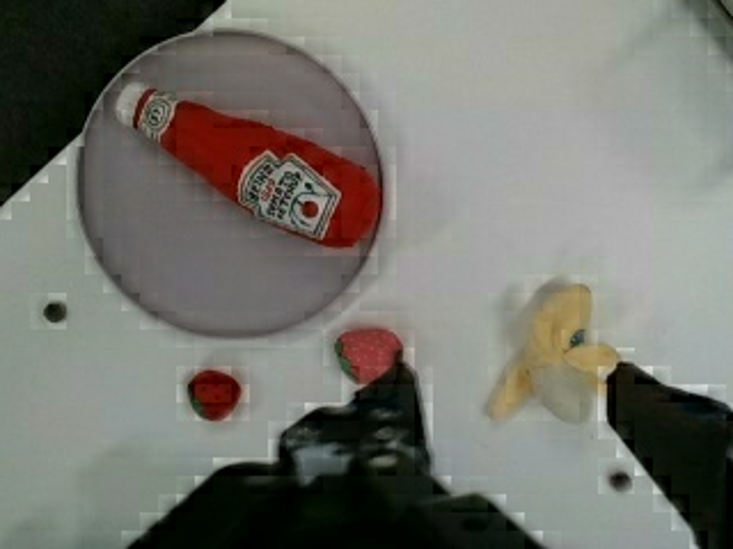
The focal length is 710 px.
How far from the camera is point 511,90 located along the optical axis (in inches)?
22.62

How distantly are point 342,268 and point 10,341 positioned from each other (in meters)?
0.268

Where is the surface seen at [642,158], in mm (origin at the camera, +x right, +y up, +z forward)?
(227, 95, 578)

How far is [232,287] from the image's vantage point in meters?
0.567

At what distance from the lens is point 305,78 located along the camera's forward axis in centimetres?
56.3

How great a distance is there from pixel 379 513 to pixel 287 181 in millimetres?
436

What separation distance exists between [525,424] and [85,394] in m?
0.352

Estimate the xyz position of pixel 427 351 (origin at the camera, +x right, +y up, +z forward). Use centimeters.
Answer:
(4.9, -6.2, 56.9)

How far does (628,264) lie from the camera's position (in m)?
0.574

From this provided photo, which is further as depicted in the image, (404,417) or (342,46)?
(342,46)

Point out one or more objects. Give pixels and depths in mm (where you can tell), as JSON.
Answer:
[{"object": "grey plate", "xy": [124, 250], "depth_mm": 564}, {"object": "red ketchup bottle", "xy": [262, 181], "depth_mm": 518}, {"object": "pale yellow banana", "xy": [550, 357]}, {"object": "table", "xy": [571, 147], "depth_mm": 575}]

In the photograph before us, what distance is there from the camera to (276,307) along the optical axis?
569 millimetres

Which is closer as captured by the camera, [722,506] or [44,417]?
[722,506]

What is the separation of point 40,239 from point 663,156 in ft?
1.663

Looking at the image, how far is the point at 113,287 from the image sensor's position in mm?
568

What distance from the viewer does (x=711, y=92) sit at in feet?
1.912

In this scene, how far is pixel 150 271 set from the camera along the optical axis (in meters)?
0.564

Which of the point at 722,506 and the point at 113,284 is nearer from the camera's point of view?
the point at 722,506
